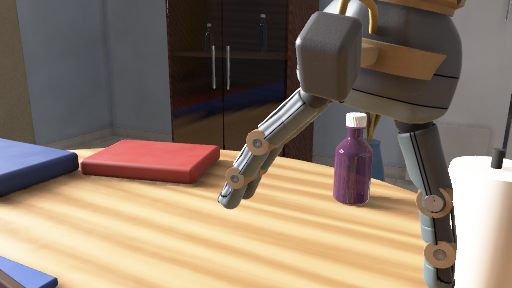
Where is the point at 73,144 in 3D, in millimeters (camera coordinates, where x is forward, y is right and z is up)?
(3736, -1681, -5)

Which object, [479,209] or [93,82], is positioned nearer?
[479,209]

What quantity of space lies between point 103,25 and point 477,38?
319.0cm

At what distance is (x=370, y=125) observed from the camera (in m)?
2.008

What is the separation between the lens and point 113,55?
3.935m

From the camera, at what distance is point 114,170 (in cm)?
68.5

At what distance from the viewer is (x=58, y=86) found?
3537 millimetres

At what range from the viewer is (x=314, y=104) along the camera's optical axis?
0.210m

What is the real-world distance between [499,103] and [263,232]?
2.505m

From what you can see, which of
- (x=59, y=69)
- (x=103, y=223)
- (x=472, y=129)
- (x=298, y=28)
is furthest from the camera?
(x=59, y=69)

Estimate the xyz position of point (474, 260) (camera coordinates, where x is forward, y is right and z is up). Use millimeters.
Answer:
(309, 166, -89)

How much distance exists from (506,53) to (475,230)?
256.8cm

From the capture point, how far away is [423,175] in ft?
0.657

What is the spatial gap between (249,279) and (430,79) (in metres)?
0.296

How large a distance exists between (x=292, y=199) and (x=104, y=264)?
0.283 m

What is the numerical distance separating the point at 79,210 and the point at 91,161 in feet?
0.477

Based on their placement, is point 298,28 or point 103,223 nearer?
point 103,223

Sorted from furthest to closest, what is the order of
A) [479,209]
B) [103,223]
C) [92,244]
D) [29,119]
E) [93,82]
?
[93,82] → [29,119] → [103,223] → [92,244] → [479,209]

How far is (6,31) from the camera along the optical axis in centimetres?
301.1

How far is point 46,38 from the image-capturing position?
338.0 centimetres

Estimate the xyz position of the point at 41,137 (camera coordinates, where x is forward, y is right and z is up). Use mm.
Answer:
(3452, -1825, 55)

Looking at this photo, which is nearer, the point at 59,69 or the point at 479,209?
the point at 479,209

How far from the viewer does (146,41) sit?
3.716 meters
